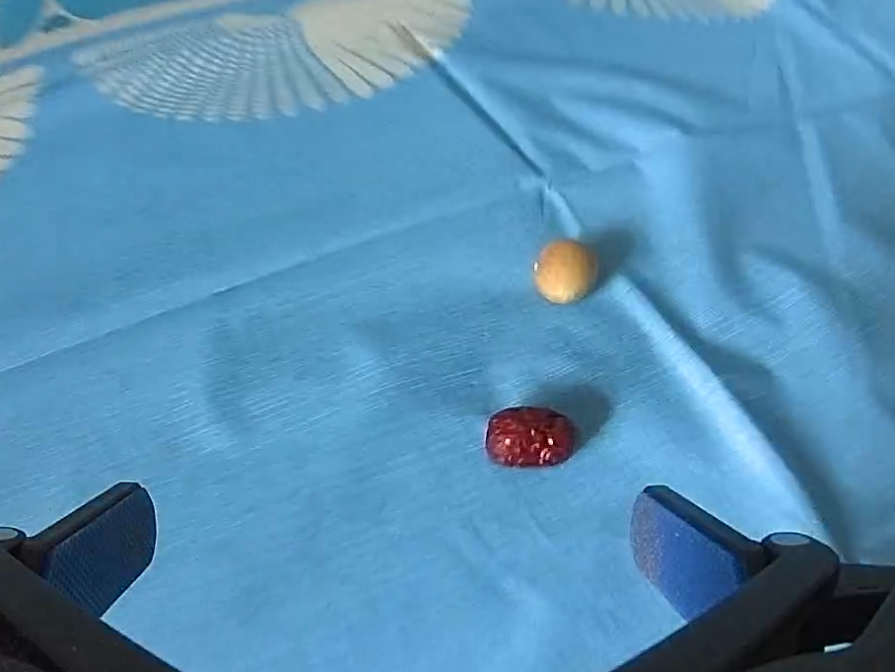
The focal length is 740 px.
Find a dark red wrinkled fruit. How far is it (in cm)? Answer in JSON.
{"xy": [519, 436], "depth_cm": 23.9}
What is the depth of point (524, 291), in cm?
29.7
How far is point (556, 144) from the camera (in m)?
0.356
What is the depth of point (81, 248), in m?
0.327
